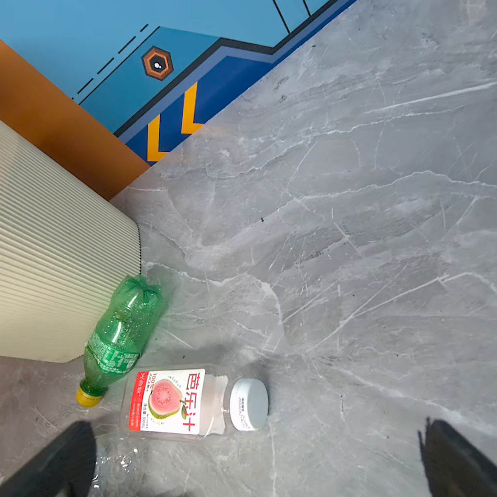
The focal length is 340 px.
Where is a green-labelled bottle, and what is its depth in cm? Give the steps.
Location: (117, 344)
Edge pixels: (83, 405), (149, 283)
Span in pixels = √((149 - 83)² + (405 - 283)²) = 139 px
Physical span ≈ 16.3 cm
Distance from the camera = focal length · physical span / span in pixels = 340 · 16.3 / 139 = 39.9 cm
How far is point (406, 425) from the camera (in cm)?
25.4
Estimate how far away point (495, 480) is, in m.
0.069
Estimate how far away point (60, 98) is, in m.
0.510
